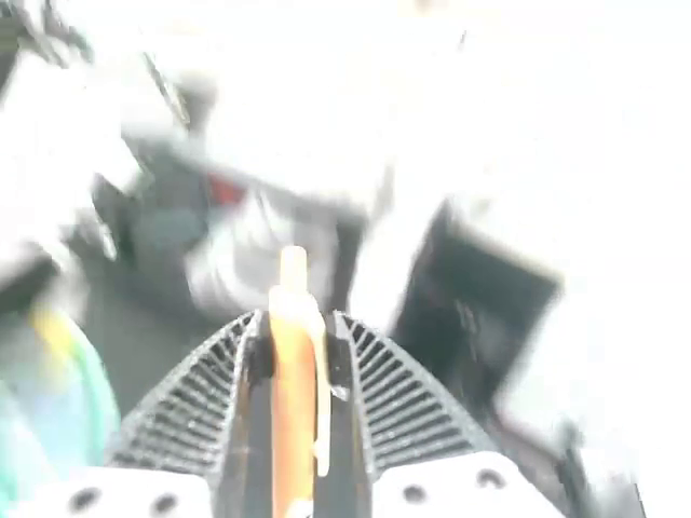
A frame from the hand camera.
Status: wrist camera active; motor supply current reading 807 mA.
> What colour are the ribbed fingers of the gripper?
Grey
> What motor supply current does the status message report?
The status message reports a motor supply current of 807 mA.
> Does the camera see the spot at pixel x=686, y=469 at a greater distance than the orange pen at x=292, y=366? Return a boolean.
true
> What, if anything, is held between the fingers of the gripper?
A slender orange object resembling a pen
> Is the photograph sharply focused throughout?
No
